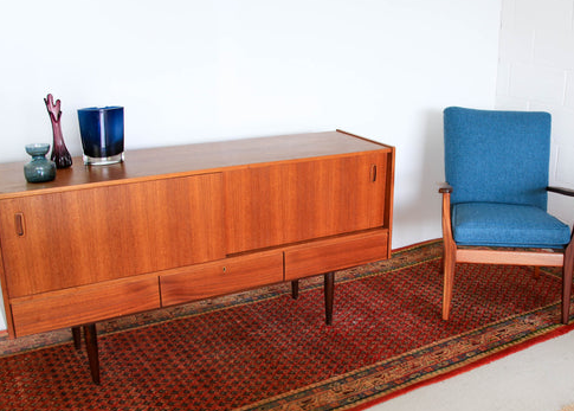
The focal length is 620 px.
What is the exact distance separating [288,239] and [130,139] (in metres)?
0.84

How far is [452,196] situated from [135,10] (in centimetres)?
177

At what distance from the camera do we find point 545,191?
10.2ft

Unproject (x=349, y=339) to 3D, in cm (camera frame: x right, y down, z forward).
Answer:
(27, 58, 269)

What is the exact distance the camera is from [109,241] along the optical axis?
220cm

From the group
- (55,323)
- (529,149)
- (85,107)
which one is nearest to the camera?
(55,323)

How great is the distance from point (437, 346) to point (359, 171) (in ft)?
2.69

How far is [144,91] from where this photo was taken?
273 centimetres

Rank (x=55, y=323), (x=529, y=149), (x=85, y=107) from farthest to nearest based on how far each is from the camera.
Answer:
(x=529, y=149), (x=85, y=107), (x=55, y=323)

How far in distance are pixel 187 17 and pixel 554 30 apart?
2.02m

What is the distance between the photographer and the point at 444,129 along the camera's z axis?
10.5ft

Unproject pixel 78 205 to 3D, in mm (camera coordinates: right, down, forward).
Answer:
(-705, 0, 2121)

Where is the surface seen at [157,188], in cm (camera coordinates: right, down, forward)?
(-46, -6, 224)

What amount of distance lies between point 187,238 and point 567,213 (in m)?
2.26

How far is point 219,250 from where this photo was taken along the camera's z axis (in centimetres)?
241

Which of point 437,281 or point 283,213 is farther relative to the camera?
point 437,281

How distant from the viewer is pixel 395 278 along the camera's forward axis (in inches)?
129

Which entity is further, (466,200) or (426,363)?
(466,200)

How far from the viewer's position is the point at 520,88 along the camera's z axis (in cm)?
364

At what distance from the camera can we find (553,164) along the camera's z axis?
3.54m

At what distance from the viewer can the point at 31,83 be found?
251 centimetres

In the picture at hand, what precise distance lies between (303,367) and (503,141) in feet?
5.13

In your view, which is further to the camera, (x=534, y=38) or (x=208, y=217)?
(x=534, y=38)
